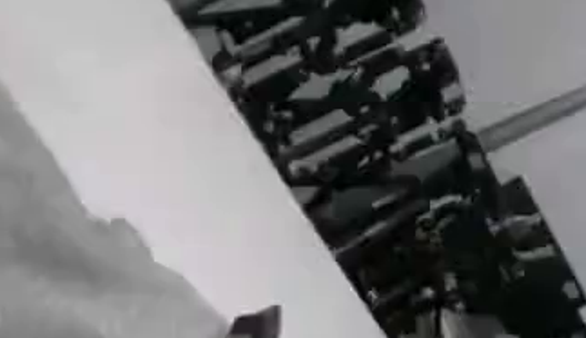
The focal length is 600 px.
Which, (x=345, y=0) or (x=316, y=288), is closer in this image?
(x=316, y=288)

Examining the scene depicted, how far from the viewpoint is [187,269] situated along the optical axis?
39.4 centimetres

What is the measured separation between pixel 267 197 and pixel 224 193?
0.380 ft

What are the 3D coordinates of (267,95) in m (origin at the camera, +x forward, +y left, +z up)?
(1.082, 0.044, 0.131)

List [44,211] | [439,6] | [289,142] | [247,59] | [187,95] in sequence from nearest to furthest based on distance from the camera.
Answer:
[44,211] → [187,95] → [247,59] → [289,142] → [439,6]

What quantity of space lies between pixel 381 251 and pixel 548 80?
0.83m

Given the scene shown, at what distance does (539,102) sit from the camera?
1.91 metres

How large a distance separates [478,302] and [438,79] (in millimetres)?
853

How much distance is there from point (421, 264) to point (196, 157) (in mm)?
1194

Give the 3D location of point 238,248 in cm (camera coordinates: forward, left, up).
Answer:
(49.5, 4.4, -6.5)

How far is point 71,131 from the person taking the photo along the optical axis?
0.34m

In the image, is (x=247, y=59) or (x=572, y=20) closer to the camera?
(x=247, y=59)

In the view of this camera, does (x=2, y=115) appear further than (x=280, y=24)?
No

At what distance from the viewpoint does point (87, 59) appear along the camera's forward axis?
0.39 meters

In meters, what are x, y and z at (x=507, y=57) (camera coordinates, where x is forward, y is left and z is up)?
(1.794, -0.653, 0.340)

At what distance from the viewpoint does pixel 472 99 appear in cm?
187.6

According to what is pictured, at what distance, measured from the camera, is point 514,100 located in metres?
1.89

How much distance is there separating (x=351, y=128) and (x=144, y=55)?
867mm

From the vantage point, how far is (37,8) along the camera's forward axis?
1.184 ft

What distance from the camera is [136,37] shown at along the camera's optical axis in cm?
48.5

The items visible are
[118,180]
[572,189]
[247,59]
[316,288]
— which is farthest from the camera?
[572,189]

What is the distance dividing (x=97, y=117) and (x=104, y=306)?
0.420ft

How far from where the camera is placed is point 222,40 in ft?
4.21
